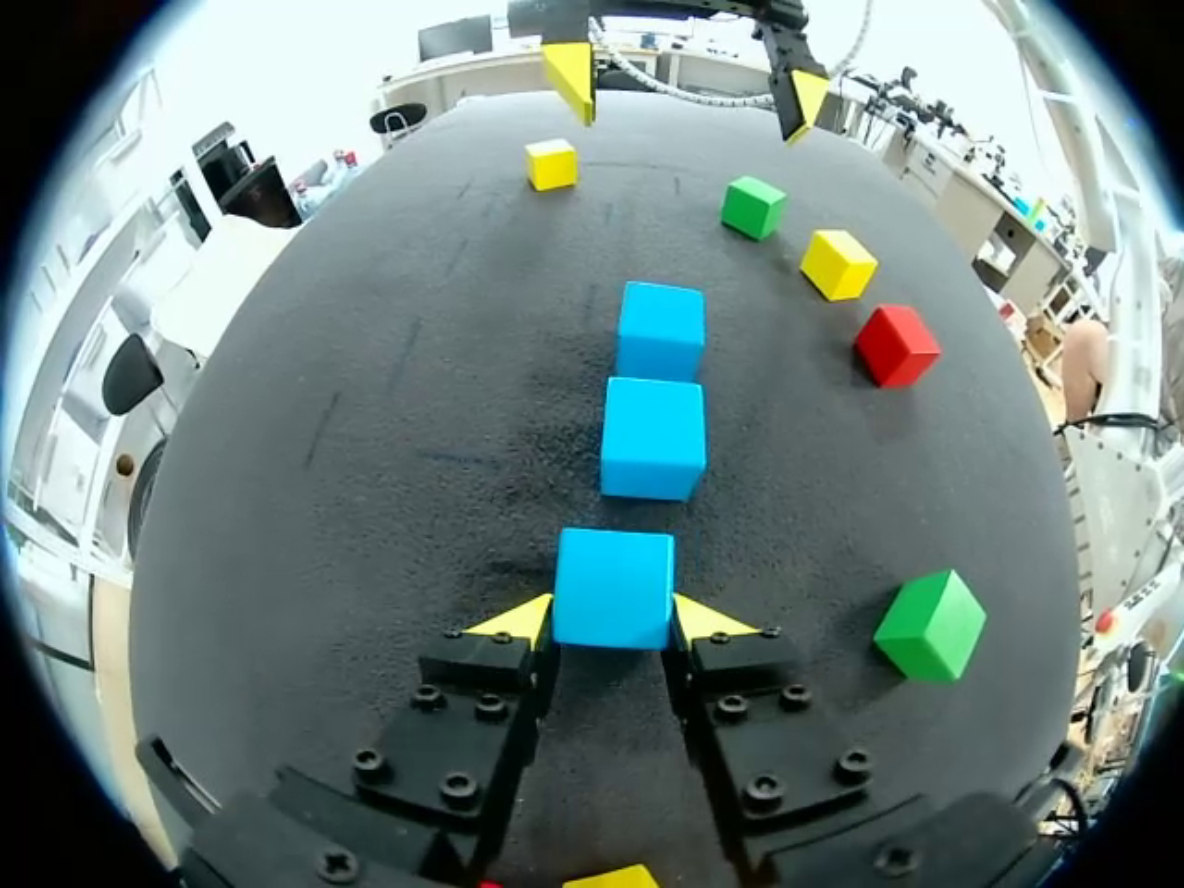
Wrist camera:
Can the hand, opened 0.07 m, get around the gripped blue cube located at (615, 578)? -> yes
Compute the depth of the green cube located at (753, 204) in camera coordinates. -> It's roughly 0.191 m from the lens.
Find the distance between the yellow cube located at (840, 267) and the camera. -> Approximately 0.169 m.
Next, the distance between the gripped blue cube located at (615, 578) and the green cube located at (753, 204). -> 0.224 m
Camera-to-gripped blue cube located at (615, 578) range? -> It's about 0.094 m away.
